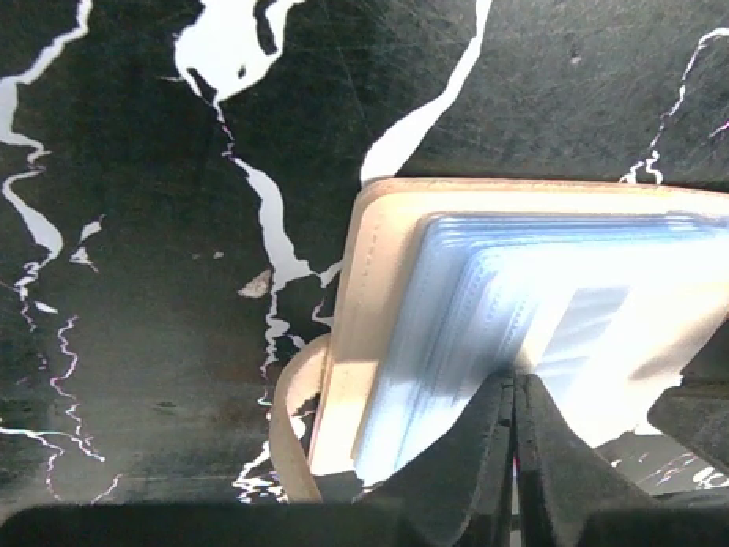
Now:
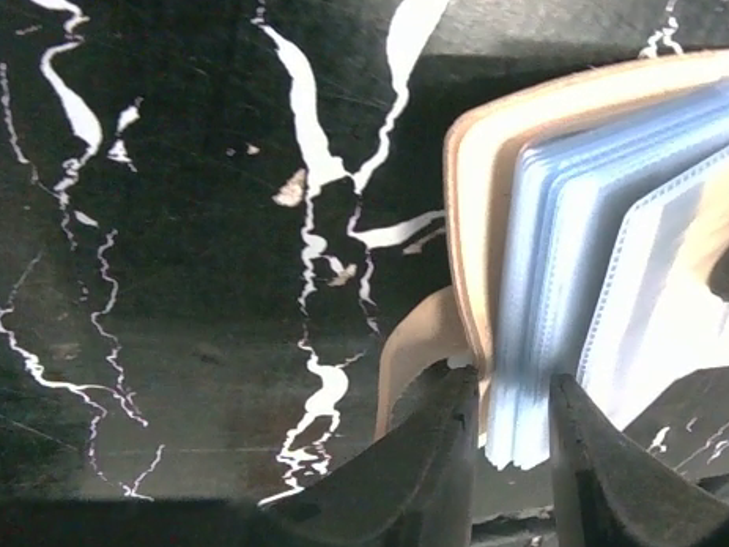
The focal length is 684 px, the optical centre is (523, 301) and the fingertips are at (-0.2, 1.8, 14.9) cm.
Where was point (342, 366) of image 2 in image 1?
[300, 417]
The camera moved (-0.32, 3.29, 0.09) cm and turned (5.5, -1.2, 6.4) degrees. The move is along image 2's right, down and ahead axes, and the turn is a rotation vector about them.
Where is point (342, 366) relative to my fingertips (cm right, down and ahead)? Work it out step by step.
In image 1: (300, 417)
Lens distortion: small
Corrected for the turn = (300, 417) rotated by (-5.5, 1.2, -6.4) degrees = (329, 509)
Parallax in y = 509 - 366 = 143 px
Pixels from centre = 509 - 301 = 208 px
Depth = (focal length × move down - pixels from centre × move ahead) / parallax = (684 × 3.29 - 208 × 0.09) / 143 = (2250.36 - 18.72) / 143 = 2231.64 / 143 = 15.6 cm
Right of the camera = (x - centre x) × depth / focal length = (342 - 523) × 15.6 / 684 = -4.1 cm
Down from the camera = (y - centre y) × depth / focal length = (366 - 301) × 15.6 / 684 = 1.5 cm
From the fingertips = (right, down, depth) - fingertips = (-4.1, 1.5, 15.6) - (-0.2, 1.8, 14.9) = (-3.9, -0.3, 0.7) cm
Would closing now pinch that exact spot? maybe
